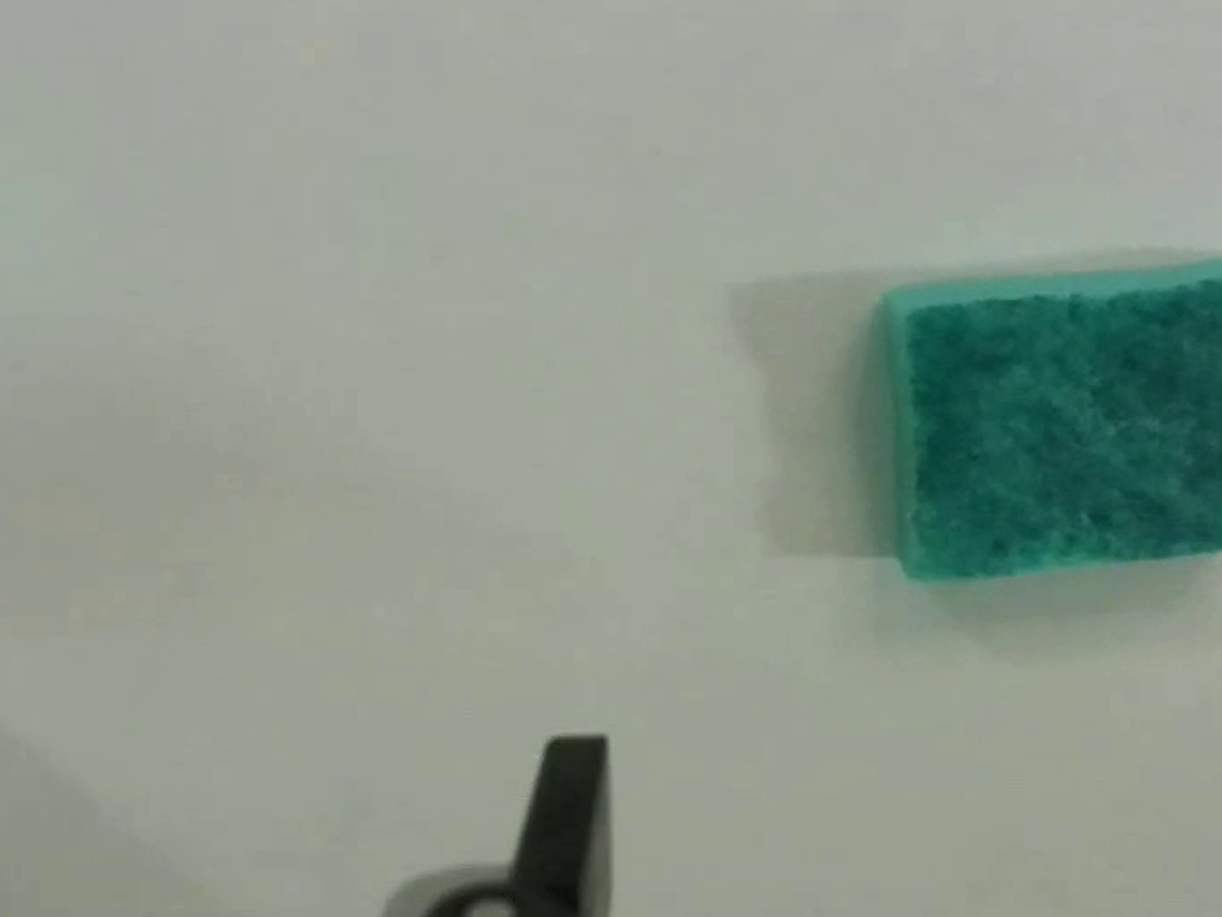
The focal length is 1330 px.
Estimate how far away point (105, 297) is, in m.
0.26
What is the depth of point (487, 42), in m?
0.25
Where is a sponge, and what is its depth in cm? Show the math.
Position in the image: (1094, 425)
Endpoints: (1080, 272), (1106, 564)
Span in the image = √((1106 - 1080)² + (564 - 272)²) = 293 px
True span ≈ 6.1 cm
Depth = focal length · true span / span in the image = 1330 · 6.1 / 293 = 27.7 cm
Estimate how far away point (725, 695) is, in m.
0.31
